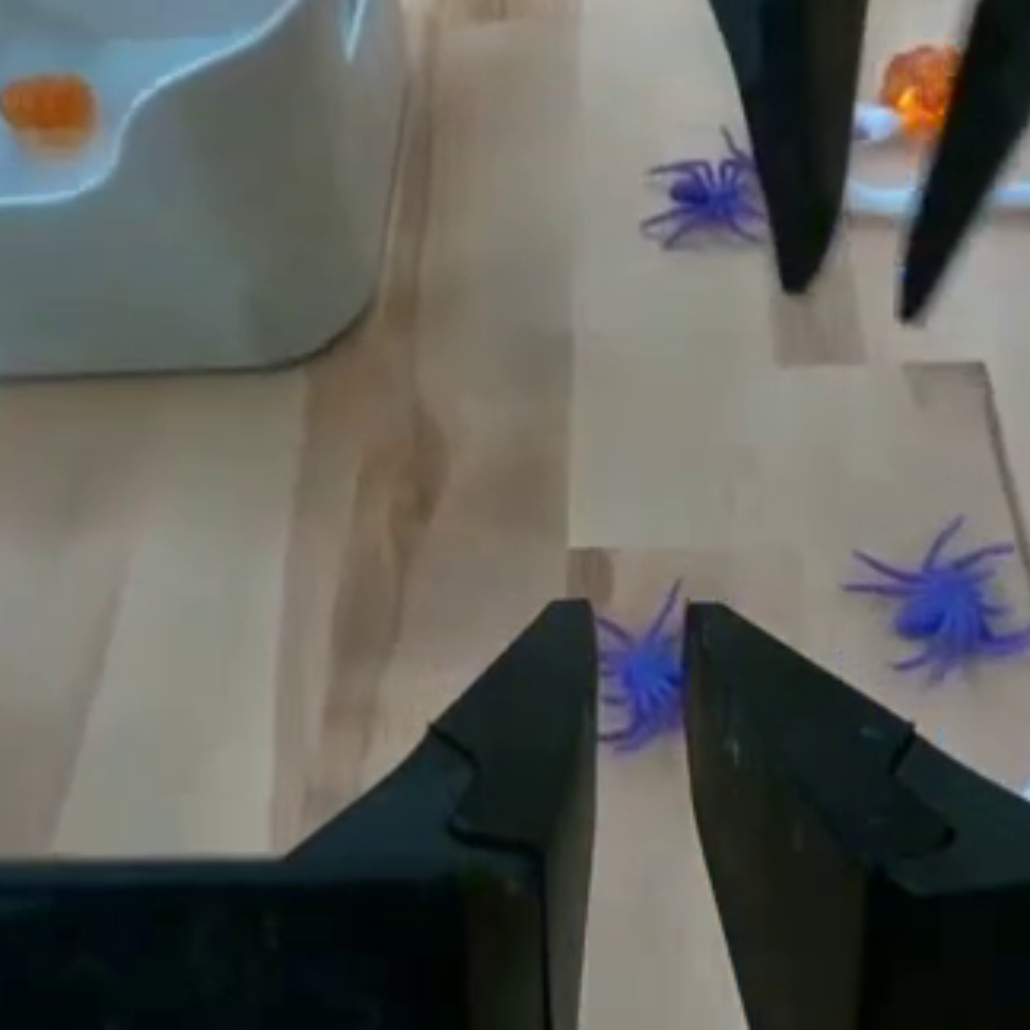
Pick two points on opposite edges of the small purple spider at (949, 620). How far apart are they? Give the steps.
Physical size ≈ 2.1 cm
Endpoints: (926, 553), (965, 664)
Size in the image = √((965 - 926)² + (664 - 553)²) = 118 px
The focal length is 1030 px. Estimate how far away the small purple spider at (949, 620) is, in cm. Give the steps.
Depth = focal length × physical size / size in the image = 1030 × 2.1 / 118 = 18.3 cm
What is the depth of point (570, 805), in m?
0.07
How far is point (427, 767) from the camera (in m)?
0.07
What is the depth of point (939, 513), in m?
0.20
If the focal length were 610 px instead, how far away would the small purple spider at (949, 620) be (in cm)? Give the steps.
Depth = focal length × physical size / size in the image = 610 × 2.1 / 118 = 10.9 cm
